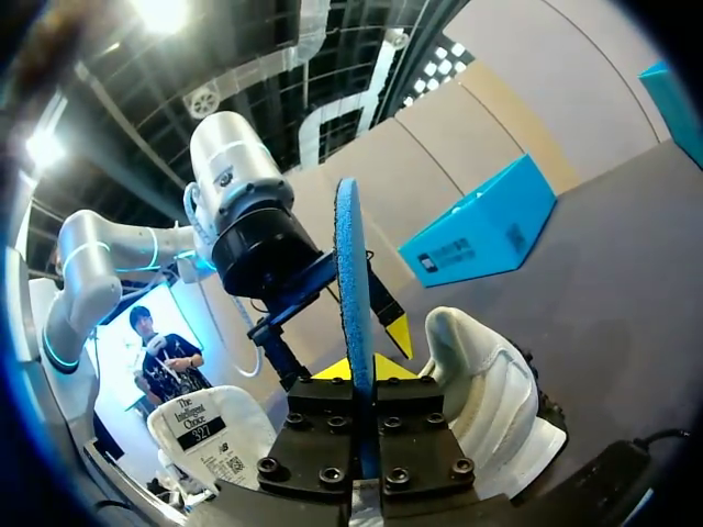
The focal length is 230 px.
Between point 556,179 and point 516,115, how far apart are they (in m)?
0.709

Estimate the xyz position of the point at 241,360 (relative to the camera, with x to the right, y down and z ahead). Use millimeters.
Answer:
(-1034, 744, 1591)

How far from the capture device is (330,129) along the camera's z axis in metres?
5.330

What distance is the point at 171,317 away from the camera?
134.1cm

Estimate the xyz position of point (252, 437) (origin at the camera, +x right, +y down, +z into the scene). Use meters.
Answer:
(-0.069, 0.101, 0.099)

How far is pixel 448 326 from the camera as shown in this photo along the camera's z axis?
0.108 meters

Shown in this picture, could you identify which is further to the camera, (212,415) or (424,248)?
(424,248)

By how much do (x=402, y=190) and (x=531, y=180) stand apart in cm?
155.7

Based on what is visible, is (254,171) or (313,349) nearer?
(254,171)

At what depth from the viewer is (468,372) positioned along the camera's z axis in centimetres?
9.4

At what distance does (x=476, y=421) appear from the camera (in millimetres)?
84

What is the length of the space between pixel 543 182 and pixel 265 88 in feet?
18.098

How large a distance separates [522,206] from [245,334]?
6.480 ft

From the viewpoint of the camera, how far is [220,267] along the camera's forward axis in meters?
0.129

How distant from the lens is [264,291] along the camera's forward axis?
174mm

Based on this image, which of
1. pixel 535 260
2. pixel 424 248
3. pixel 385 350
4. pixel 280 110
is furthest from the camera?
pixel 280 110

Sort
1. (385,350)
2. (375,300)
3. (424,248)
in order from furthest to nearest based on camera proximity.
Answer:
(424,248)
(385,350)
(375,300)

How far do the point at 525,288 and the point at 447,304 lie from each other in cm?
19.0

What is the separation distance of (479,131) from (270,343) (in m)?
2.256

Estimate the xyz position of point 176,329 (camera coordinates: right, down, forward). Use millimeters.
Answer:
(-1523, 478, 1333)

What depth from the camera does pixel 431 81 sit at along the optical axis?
4.331 metres

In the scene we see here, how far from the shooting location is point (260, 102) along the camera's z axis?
3.744m

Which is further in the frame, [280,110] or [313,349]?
[280,110]
